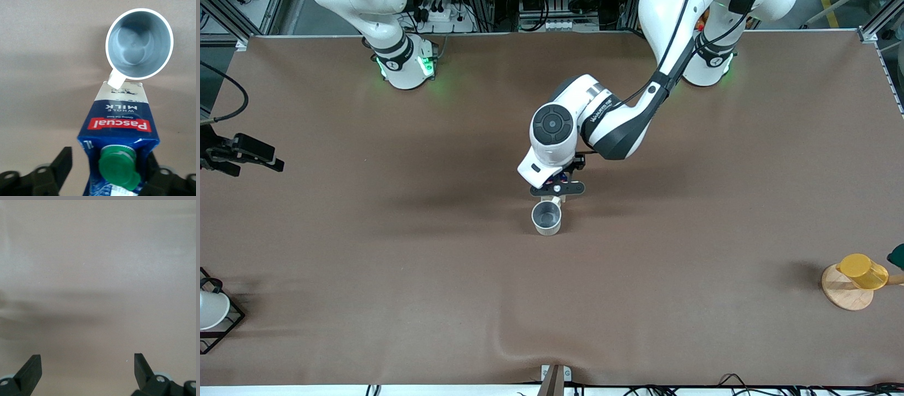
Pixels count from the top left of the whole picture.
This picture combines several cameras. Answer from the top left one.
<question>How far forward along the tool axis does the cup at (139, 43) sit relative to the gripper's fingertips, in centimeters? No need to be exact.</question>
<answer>13cm</answer>
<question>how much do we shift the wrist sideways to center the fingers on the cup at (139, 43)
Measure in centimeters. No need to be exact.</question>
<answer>5cm right</answer>
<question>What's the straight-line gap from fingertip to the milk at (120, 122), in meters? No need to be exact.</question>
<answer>0.05m</answer>
